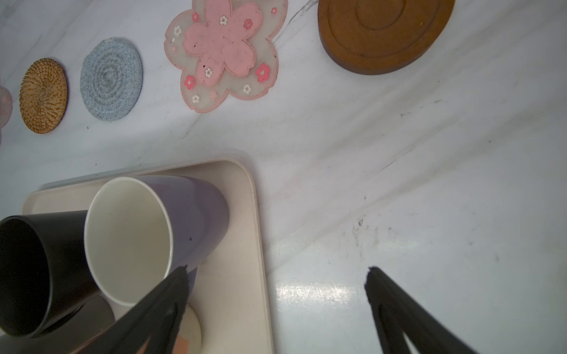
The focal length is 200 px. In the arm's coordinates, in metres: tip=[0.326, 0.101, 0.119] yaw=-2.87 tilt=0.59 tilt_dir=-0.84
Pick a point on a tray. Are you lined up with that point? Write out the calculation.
Tray: at (229, 296)
Going straight down, the gripper lands at: (304, 227)
Gap right in the image ≈ -0.081 m
Gap up in the image ≈ -0.075 m
Image right, in the arm's axes = (cos(yaw), sin(yaw)) = (cos(-2.87), sin(-2.87)) = (-0.963, -0.268)
Image up, in the arm's axes = (-sin(yaw), cos(yaw)) = (0.268, -0.963)
Move = gap right × image right + gap up × image up = -0.081 × (-0.963, -0.268) + (-0.075) × (0.268, -0.963) = (0.058, 0.094) m
New position = tip + move = (0.326, 0.101) + (0.058, 0.094) = (0.384, 0.195) m
Distance to move = √(0.058² + 0.094²) = 0.110 m
Lined up (within 0.02 m)? 0.110 ≥ 0.02, so no
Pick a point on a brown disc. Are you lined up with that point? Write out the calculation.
Brown disc: at (376, 34)
Going straight down, the gripper lands at: (304, 227)
Gap right in the image ≈ 0.068 m
Gap up in the image ≈ 0.164 m
Image right, in the arm's axes = (cos(yaw), sin(yaw)) = (cos(-2.87), sin(-2.87)) = (-0.963, -0.268)
Image up, in the arm's axes = (-sin(yaw), cos(yaw)) = (0.268, -0.963)
Move = gap right × image right + gap up × image up = 0.068 × (-0.963, -0.268) + 0.164 × (0.268, -0.963) = (-0.022, -0.176) m
New position = tip + move = (0.326, 0.101) + (-0.022, -0.176) = (0.304, -0.075) m
Distance to move = √((-0.022)² + (-0.176)²) = 0.177 m
Lined up (within 0.02 m)? 0.177 ≥ 0.02, so no
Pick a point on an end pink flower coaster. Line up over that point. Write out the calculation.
End pink flower coaster: at (217, 44)
Going straight down, the gripper lands at: (304, 227)
Gap right in the image ≈ -0.095 m
Gap up in the image ≈ 0.188 m
Image right, in the arm's axes = (cos(yaw), sin(yaw)) = (cos(-2.87), sin(-2.87)) = (-0.963, -0.268)
Image up, in the arm's axes = (-sin(yaw), cos(yaw)) = (0.268, -0.963)
Move = gap right × image right + gap up × image up = -0.095 × (-0.963, -0.268) + 0.188 × (0.268, -0.963) = (0.142, -0.156) m
New position = tip + move = (0.326, 0.101) + (0.142, -0.156) = (0.468, -0.055) m
Distance to move = √(0.142² + (-0.156)²) = 0.211 m
Lined up to begin with (within 0.02 m)? 0.211 ≥ 0.02, so no
